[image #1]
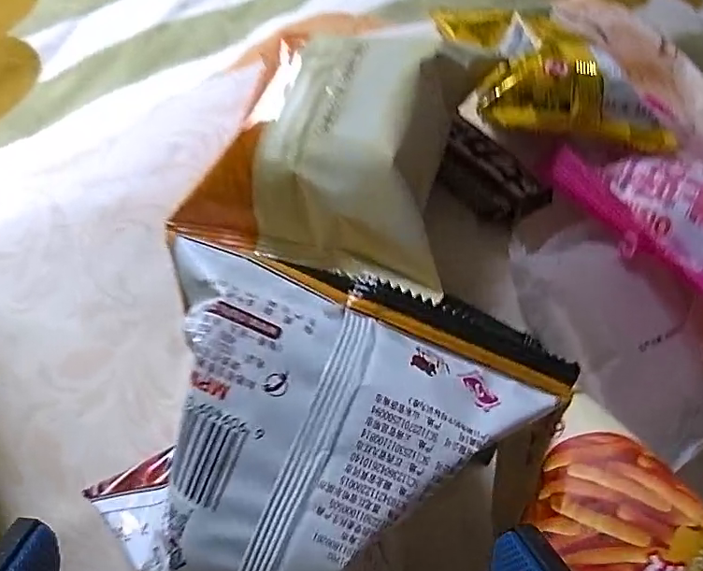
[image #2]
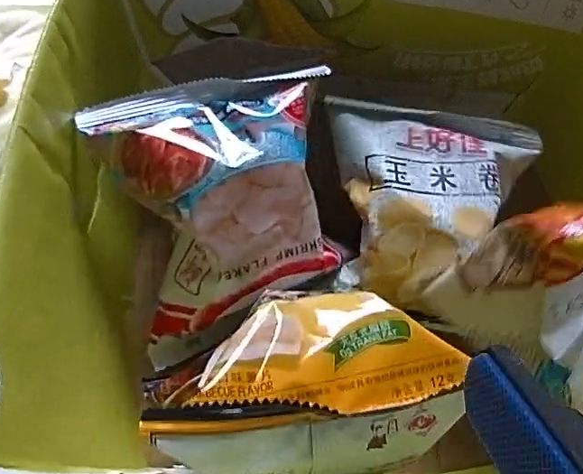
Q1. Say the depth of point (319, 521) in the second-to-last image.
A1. It's roughly 12.5 centimetres from the lens.

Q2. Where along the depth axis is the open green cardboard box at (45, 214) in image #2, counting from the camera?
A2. It's 19.3 centimetres away.

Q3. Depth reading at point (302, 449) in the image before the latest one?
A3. 12.8 centimetres, roughly.

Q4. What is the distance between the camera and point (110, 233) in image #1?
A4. I'd say 22.6 centimetres.

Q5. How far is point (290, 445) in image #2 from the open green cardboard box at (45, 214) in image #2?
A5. 12.0 centimetres

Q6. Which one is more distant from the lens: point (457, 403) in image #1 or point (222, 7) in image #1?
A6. Point (222, 7) in image #1 is the more distant one.

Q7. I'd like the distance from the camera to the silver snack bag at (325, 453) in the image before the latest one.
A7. Somewhere near 12.8 centimetres.

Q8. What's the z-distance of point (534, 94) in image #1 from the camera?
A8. It's 21.3 centimetres away.

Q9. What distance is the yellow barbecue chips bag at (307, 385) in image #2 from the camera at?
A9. Approximately 17.6 centimetres.

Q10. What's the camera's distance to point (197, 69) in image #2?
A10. Point (197, 69) in image #2 sits about 32.2 centimetres away.

